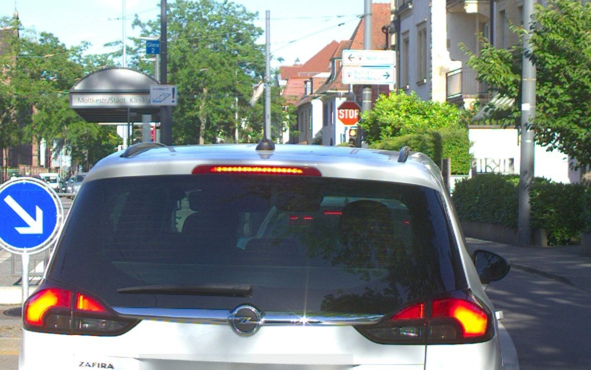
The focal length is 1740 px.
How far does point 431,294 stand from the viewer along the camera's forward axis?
5842mm

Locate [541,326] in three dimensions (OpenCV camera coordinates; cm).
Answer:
(255, 145, 1810)

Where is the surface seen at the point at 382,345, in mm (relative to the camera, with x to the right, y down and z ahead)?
(289, 531, 5806)

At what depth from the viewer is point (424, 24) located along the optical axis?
240ft

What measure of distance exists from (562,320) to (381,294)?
1330 centimetres

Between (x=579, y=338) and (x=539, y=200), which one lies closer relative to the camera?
(x=579, y=338)

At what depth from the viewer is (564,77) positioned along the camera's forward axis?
3510cm

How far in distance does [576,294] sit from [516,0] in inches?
1524

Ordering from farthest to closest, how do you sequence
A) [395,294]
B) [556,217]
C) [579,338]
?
[556,217] → [579,338] → [395,294]

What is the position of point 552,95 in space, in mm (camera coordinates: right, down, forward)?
(5136, -1786, 34956)

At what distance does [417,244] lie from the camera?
234 inches

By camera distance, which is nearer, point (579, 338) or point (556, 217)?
point (579, 338)

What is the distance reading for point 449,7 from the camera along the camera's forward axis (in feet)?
220

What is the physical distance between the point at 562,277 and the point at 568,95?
9.05m

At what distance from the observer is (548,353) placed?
15.4 metres

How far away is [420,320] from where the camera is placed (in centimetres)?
576

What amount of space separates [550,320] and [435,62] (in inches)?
2054

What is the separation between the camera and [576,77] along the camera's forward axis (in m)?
35.0

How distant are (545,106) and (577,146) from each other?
320 cm

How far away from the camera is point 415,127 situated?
190ft

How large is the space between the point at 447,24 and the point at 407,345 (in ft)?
204

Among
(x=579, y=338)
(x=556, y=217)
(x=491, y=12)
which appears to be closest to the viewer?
(x=579, y=338)
